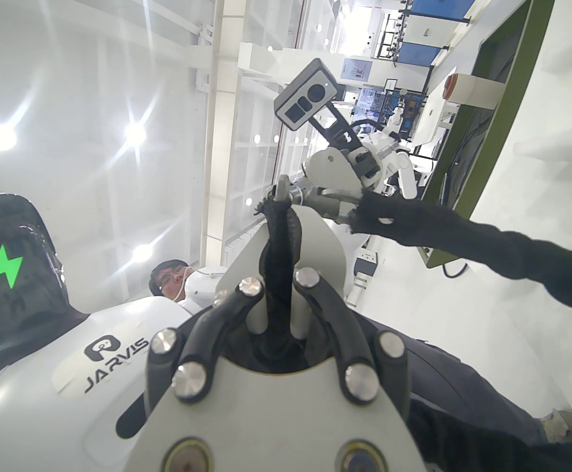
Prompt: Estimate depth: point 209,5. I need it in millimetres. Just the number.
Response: 4016

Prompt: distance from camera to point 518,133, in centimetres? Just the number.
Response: 39.8

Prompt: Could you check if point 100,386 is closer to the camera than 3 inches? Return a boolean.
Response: false

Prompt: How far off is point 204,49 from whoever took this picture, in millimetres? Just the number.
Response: 4221

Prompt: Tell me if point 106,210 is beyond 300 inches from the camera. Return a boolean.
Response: false

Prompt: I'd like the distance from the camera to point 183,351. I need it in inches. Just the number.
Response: 2.6

